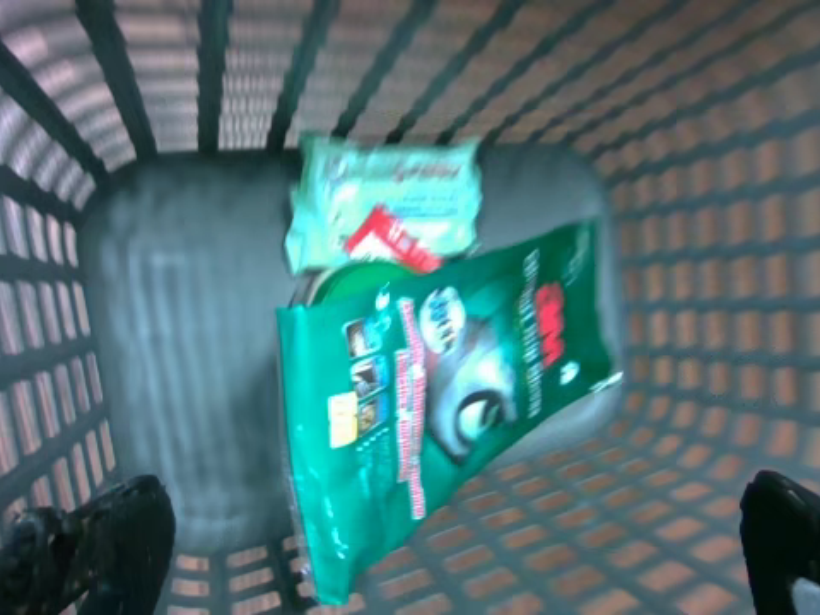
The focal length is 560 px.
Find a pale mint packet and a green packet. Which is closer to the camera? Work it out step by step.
Pale mint packet: pixel (386, 190), depth ≈ 33.2 cm
Green packet: pixel (443, 410), depth ≈ 28.8 cm
Compare the depths: 28.8 < 33.2
Closer: green packet
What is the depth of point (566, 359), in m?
0.40
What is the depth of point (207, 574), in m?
0.29
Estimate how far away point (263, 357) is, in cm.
33.5
